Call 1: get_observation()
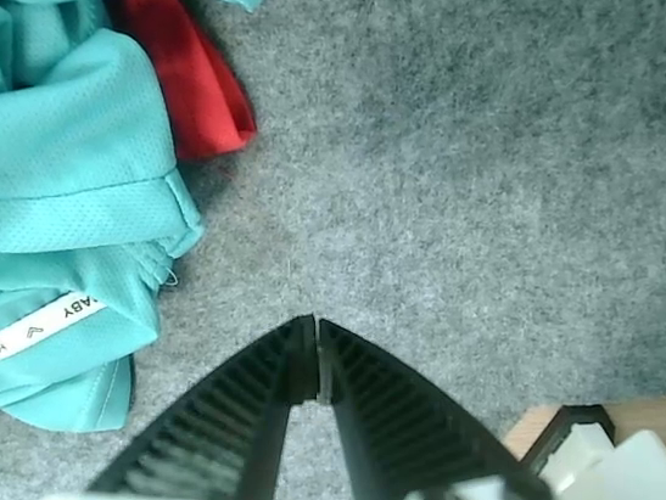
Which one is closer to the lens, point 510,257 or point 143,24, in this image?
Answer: Point 143,24.
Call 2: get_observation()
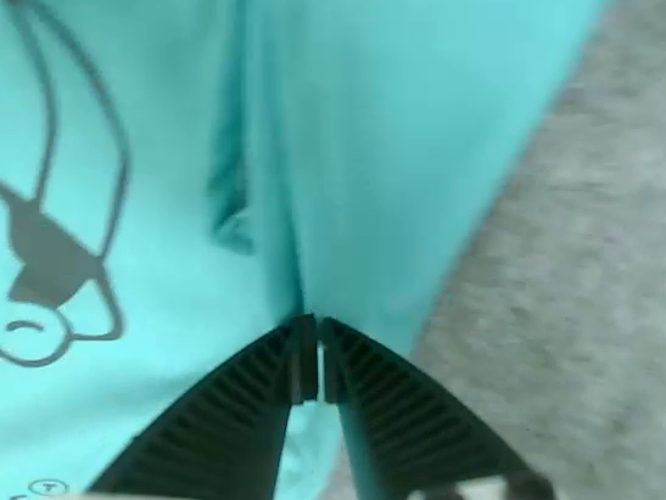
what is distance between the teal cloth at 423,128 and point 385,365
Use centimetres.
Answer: 5.8 cm.
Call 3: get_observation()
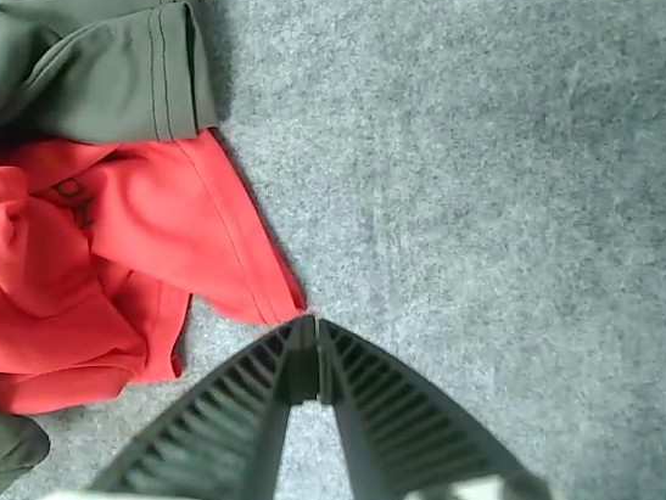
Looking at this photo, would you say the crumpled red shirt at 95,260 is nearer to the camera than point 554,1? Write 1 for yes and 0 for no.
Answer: 0
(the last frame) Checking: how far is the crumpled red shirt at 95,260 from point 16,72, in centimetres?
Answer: 9.2 cm.
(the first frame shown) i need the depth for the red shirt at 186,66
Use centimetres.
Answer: 16.1 cm.
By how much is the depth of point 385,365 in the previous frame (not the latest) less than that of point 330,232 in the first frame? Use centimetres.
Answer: 7.6 cm.
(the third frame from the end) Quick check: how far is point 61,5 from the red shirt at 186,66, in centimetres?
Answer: 3.5 cm.
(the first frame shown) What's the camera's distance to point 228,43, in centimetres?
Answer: 16.8 cm.
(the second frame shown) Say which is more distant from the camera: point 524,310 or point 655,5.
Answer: Point 524,310.
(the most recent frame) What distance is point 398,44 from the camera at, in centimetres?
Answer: 25.4 cm.
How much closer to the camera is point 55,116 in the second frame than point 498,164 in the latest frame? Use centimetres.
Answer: 11.5 cm.
